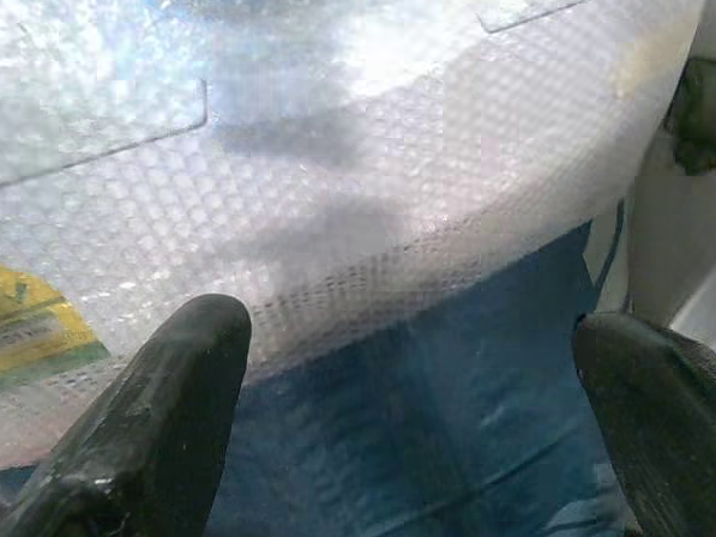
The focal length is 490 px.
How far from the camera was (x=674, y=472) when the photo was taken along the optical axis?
0.222 ft

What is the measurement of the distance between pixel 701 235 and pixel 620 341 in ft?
1.699

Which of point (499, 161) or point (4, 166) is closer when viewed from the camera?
point (4, 166)

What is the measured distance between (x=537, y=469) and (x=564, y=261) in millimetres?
200

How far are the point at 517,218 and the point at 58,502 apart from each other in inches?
12.02

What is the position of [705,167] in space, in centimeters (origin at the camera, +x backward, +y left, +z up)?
(-46.2, -33.7, 9.8)

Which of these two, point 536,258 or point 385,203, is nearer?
point 385,203

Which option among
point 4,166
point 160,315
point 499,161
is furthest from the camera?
point 499,161

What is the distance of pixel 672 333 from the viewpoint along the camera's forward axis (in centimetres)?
7.9

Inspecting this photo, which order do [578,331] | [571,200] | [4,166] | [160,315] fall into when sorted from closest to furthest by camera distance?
[578,331]
[4,166]
[160,315]
[571,200]

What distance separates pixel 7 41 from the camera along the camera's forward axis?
0.544 ft

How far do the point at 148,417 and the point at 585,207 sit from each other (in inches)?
14.51

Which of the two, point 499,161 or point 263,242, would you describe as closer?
point 263,242

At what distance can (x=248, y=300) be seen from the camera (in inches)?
10.15

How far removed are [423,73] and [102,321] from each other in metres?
0.191

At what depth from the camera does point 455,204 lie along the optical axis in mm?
282

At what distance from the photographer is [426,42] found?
0.735ft

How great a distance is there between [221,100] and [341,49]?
55 mm

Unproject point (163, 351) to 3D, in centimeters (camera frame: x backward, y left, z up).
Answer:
(-7.4, 2.9, -1.3)

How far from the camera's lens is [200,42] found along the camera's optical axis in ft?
0.613

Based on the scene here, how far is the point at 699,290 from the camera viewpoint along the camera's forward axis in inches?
17.90

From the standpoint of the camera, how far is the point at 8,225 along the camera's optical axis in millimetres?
193

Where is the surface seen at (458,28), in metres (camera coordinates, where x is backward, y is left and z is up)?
(-0.228, -0.047, 0.113)
